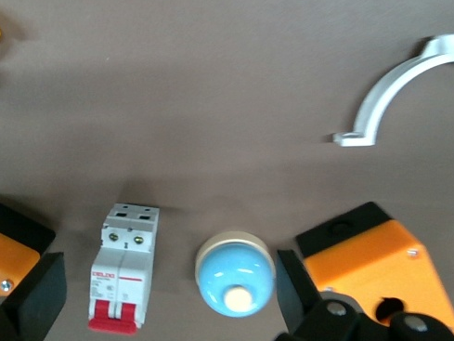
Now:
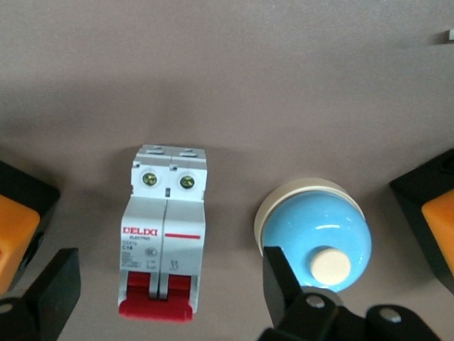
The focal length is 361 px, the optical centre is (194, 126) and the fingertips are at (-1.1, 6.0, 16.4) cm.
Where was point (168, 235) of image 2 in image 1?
[121, 278]
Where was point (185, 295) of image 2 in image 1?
[131, 316]
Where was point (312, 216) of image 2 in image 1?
[230, 262]
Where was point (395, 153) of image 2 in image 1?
[298, 216]
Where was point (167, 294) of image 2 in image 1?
[120, 315]
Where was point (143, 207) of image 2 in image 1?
[108, 256]
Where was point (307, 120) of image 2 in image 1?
[234, 191]
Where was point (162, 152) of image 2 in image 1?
[125, 214]
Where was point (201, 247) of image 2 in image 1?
[143, 285]
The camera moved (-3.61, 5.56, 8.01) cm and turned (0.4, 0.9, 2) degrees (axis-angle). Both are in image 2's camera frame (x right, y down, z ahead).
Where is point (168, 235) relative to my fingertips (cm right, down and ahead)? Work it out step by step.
Same point in image 1: (121, 278)
Lens distortion: small
Without the rotation = (121, 278) rotated by (-0.4, -0.9, -2) degrees = (120, 284)
Disparity in y = 284 - 235 = 49 px
Pixels from centre = 284 - 126 = 158 px
Depth = (focal length * move down - pixels from centre * move ahead) / disparity = (361 * 5.56 - 158 * 8.01) / 49 = (2007.16 - 1265.58) / 49 = 741.58 / 49 = 15.1 cm
Right of the camera = (x - centre x) * depth / focal length = (168 - 194) * 15.1 / 361 = -1.1 cm
Down from the camera = (y - centre y) * depth / focal length = (235 - 126) * 15.1 / 361 = 4.6 cm
Offset = (right, down, depth) - fingertips = (-1.1, 4.6, 15.1) - (-1.1, 6.0, 16.4) = (0.0, -1.4, -1.3) cm
Would closing now pinch that exact spot? maybe
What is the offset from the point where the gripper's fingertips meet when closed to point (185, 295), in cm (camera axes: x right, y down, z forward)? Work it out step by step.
Same point in image 1: (131, 316)
Lens distortion: small
Without the rotation = (131, 316) rotated by (-0.4, -0.9, -2) degrees = (132, 322)
Disparity in x = 132 - 185 = -53 px
Pixels from centre = 132 - 194 = -62 px
Depth = (focal length * move right - pixels from centre * move ahead) / disparity = (361 * (-3.61) - (-62) * 8.01) / (-53) = (-1303.21 - (-496.62)) / (-53) = -806.59 / (-53) = 15.2 cm
Right of the camera = (x - centre x) * depth / focal length = (185 - 194) * 15.2 / 361 = -0.4 cm
Down from the camera = (y - centre y) * depth / focal length = (295 - 126) * 15.2 / 361 = 7.1 cm
Offset = (right, down, depth) - fingertips = (-0.4, 7.1, 15.2) - (-1.1, 6.0, 16.4) = (0.7, 1.1, -1.2) cm
Would closing now pinch that exact spot? maybe
